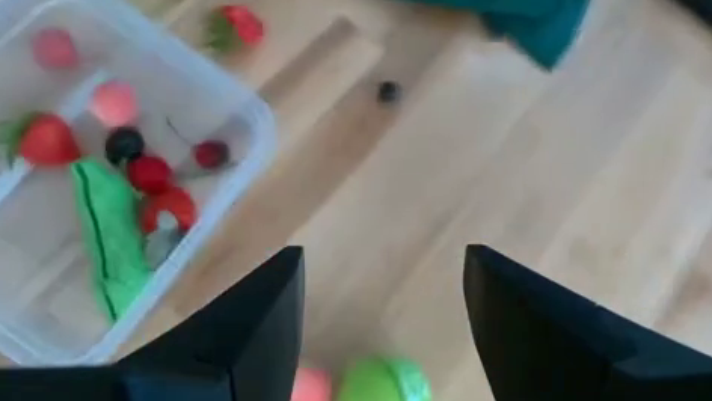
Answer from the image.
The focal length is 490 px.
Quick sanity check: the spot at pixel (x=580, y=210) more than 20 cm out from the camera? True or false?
true
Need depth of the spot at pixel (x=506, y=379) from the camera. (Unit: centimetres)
8.6
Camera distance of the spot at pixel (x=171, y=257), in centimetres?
28.4
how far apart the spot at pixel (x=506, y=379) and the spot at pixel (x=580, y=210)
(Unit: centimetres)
30.3
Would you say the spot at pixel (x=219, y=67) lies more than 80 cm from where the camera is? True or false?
false
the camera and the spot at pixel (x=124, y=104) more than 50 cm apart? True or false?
false
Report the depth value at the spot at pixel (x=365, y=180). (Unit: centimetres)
33.3
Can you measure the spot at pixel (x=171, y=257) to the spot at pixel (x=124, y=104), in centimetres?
11.0
